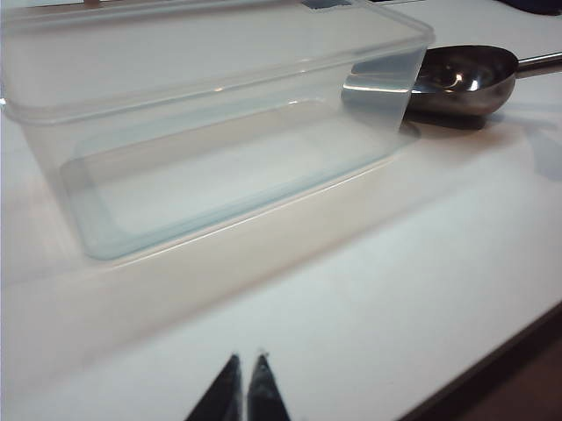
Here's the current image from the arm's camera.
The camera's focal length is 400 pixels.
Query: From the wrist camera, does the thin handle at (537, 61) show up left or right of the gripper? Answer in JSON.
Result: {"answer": "right"}
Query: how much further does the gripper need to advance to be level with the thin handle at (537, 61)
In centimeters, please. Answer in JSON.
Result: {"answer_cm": 35.4}
